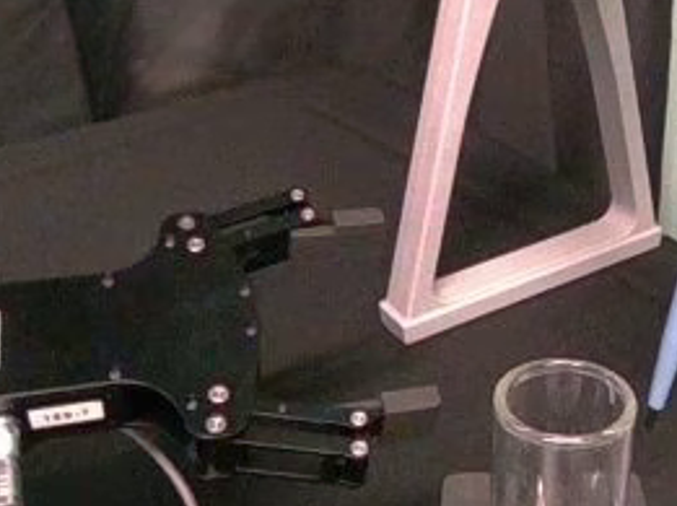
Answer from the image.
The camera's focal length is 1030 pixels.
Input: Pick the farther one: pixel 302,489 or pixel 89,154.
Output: pixel 89,154
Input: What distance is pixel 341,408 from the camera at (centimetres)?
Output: 32.1
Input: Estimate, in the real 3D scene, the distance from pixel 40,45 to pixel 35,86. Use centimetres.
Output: 3.0
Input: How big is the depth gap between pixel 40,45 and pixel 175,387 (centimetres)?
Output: 40.2
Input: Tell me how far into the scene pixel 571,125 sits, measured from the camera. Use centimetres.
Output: 89.6
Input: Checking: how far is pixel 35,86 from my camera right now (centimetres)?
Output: 72.7
